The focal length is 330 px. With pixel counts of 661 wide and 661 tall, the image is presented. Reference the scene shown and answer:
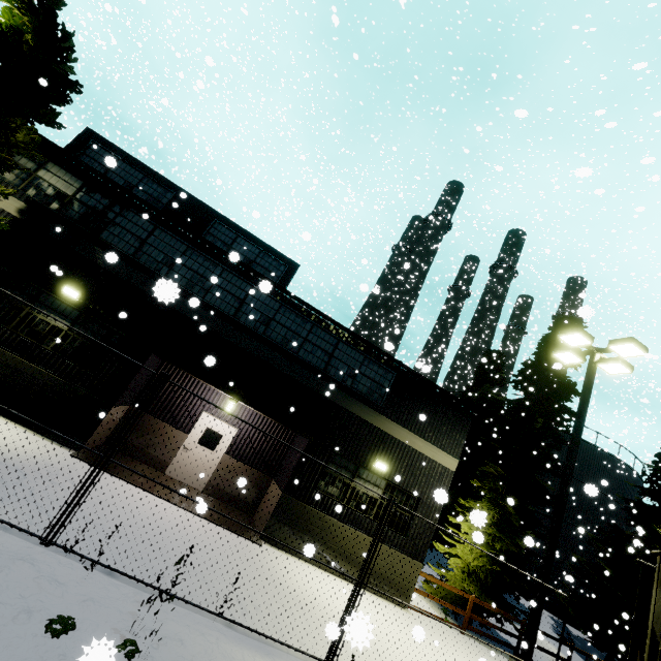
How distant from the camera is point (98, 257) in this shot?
10828 millimetres

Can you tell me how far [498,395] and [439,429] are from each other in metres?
17.2

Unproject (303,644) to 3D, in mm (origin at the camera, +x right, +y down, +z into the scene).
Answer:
(-525, 6036, 6344)

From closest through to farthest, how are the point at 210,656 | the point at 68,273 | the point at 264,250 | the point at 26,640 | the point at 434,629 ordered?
the point at 26,640, the point at 210,656, the point at 68,273, the point at 434,629, the point at 264,250

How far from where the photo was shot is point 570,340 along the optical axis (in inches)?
413

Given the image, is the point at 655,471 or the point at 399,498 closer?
the point at 399,498

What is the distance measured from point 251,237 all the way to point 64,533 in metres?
12.8

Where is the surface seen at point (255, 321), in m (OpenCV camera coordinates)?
(-2.75, -0.32, 12.14)

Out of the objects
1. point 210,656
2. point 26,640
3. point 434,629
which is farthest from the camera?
point 434,629

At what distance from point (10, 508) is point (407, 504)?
11.4m

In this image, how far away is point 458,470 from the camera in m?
22.6

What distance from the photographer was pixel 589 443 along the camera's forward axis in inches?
1009

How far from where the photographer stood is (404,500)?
41.2ft

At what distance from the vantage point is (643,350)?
30.9 ft

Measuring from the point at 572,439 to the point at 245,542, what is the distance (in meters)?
10.0

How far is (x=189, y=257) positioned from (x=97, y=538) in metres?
8.68

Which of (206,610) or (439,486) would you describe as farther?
(439,486)

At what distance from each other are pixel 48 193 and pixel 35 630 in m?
12.2

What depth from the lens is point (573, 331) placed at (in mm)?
10195

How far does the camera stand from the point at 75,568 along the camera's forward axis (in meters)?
5.11

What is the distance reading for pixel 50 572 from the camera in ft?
15.6

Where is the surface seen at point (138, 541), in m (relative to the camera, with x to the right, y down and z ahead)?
(-3.94, 4.34, 6.80)

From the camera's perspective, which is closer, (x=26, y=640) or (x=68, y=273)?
(x=26, y=640)
